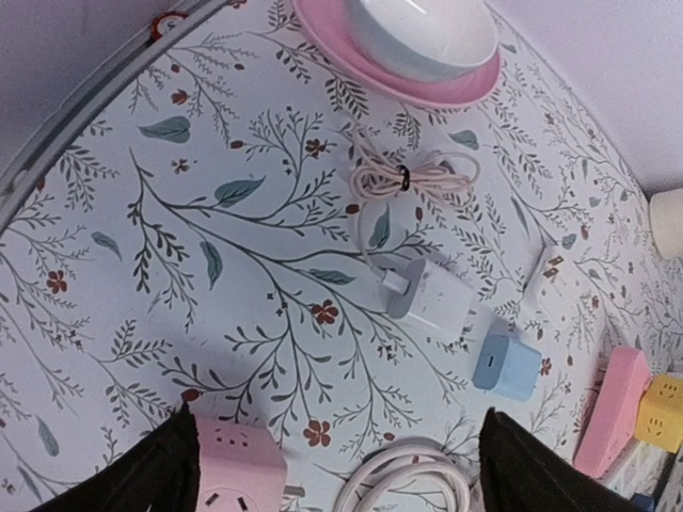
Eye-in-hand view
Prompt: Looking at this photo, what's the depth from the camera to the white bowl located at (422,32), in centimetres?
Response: The depth is 24.9 cm.

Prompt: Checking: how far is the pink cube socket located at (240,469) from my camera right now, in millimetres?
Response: It's roughly 132 mm from the lens.

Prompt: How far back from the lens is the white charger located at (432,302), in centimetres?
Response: Maybe 21.2 cm.

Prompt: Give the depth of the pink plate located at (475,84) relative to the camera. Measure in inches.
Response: I'd estimate 10.4 in.

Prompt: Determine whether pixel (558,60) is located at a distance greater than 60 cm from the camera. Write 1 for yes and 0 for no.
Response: 0

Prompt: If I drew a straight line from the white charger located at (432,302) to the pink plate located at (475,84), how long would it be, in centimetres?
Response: Straight line: 18.5 cm.

